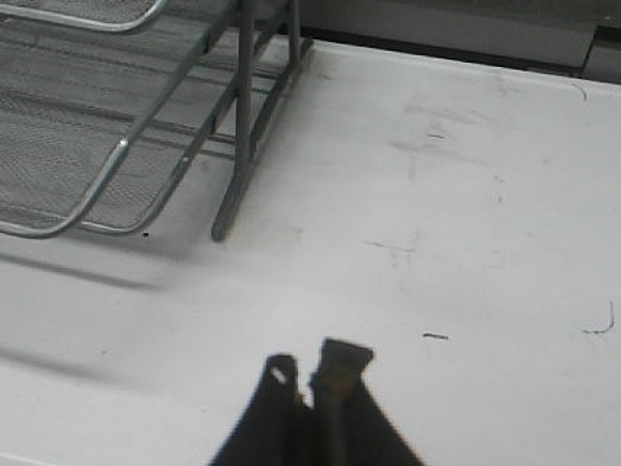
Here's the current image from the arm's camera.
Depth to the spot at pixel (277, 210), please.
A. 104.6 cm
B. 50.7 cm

B.

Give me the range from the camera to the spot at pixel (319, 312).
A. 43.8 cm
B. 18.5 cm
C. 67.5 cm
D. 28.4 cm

A.

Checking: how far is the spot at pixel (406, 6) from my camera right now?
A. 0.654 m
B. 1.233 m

A.

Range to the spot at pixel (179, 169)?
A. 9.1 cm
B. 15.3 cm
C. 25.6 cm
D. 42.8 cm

D.

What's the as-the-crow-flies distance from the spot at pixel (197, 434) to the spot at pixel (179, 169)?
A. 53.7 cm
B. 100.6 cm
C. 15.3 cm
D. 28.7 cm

C.

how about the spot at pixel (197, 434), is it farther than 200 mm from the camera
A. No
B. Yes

B.

